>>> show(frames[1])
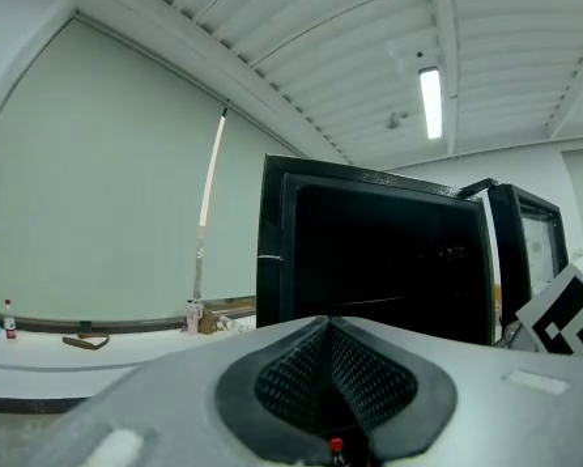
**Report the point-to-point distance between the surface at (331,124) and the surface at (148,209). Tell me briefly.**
Around 7.8 feet.

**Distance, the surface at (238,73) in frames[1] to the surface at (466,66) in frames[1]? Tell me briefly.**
It's about 7.6 feet.

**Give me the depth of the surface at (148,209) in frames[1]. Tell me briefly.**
The depth is 4.3 feet.

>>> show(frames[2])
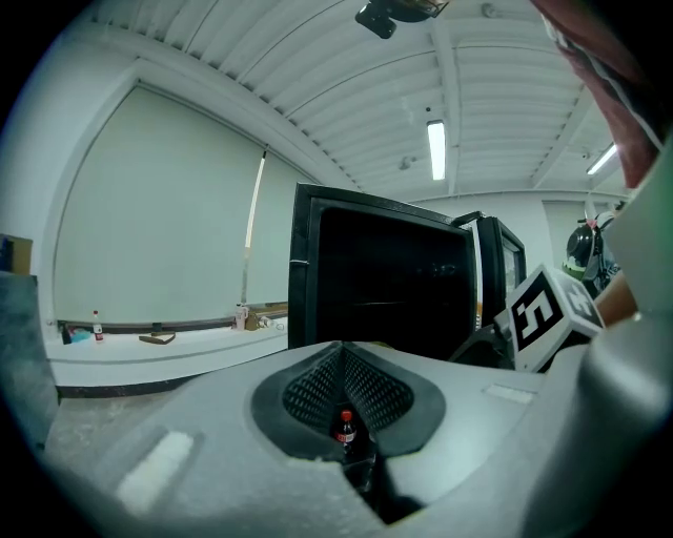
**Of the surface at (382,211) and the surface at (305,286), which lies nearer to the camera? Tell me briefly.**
The surface at (305,286) is closer to the camera.

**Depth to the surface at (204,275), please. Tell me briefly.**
Around 3.9 feet.

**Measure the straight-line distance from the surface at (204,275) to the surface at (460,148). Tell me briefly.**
Around 11.6 feet.

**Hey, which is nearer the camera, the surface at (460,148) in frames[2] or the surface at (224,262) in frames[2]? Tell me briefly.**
Going with the surface at (224,262) in frames[2].

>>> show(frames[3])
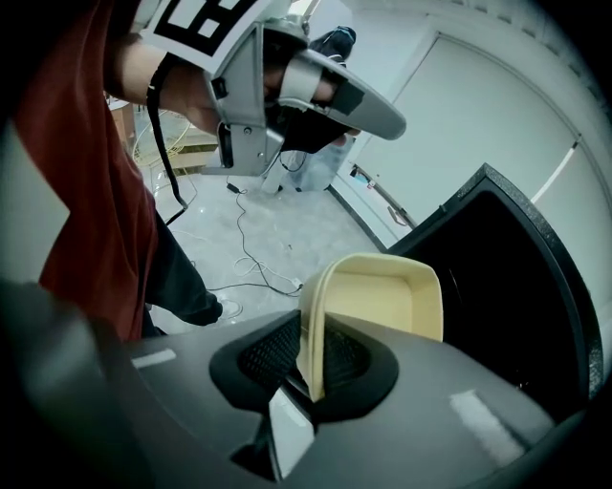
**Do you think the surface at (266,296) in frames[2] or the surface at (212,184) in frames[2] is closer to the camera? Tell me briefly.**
The surface at (212,184) in frames[2], by the look of it.

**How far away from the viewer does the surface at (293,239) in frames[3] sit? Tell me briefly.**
It's roughly 4.0 feet from the lens.

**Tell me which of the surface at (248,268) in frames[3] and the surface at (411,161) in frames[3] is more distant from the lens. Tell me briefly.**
The surface at (411,161) in frames[3] is more distant.

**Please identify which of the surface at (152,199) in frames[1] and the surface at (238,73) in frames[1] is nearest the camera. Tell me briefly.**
Looks like the surface at (152,199) in frames[1].

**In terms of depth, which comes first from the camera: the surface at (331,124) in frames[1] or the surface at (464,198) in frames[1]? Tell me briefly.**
Should be the surface at (464,198) in frames[1].

